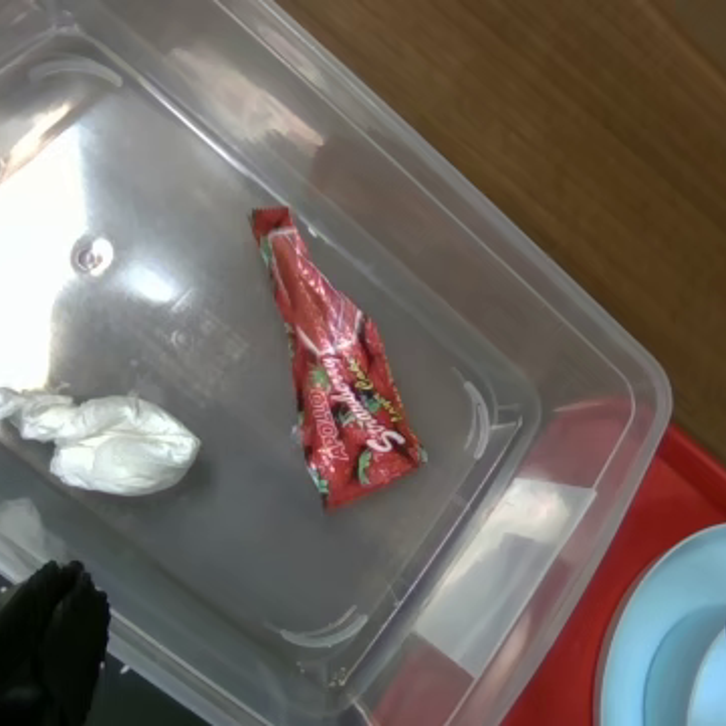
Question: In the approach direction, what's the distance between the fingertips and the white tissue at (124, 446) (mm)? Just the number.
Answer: 137

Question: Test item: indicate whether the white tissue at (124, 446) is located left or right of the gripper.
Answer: left

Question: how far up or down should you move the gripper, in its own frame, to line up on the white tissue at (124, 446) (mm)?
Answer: down by 64

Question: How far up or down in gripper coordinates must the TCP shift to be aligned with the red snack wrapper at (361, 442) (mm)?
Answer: down by 90

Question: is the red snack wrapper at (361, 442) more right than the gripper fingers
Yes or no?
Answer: no

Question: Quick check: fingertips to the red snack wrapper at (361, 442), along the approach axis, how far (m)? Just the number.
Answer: 0.180

